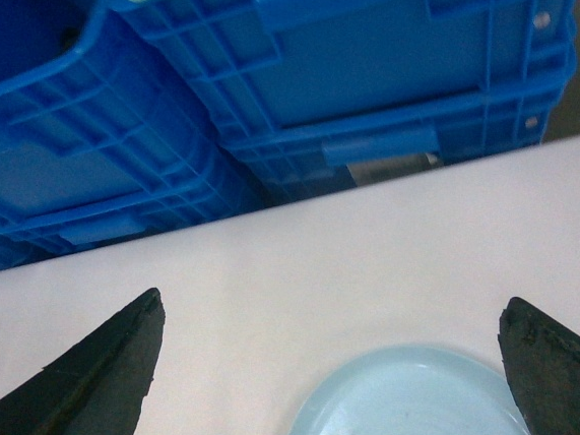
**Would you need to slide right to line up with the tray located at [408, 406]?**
Yes

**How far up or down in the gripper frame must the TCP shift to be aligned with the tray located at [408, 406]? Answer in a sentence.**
Nudge it 7.4 in down.

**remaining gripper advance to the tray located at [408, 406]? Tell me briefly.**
About 4.0 in.

